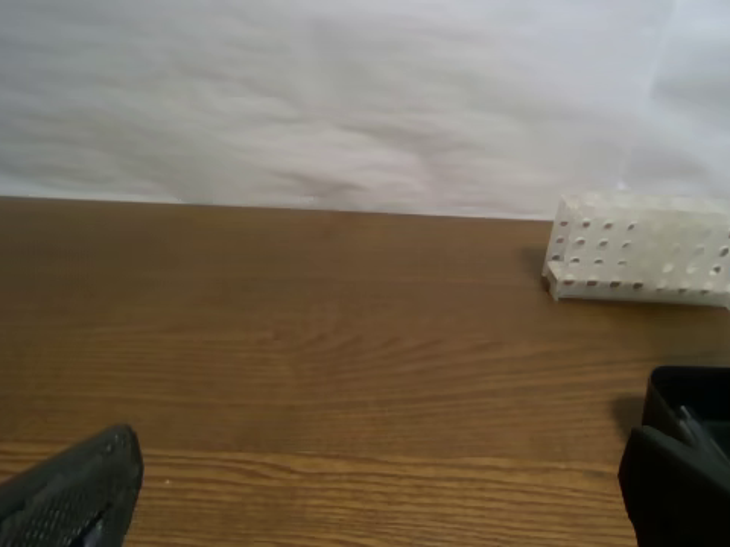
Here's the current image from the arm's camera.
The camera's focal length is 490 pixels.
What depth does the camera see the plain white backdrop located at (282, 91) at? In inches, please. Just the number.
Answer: 22.4
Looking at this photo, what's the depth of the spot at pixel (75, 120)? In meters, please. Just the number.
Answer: 0.601
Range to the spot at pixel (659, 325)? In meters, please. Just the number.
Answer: 0.436
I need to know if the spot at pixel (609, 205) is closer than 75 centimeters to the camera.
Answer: yes
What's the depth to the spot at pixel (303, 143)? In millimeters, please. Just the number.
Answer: 601
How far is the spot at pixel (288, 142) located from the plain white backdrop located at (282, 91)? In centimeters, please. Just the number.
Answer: 5.9
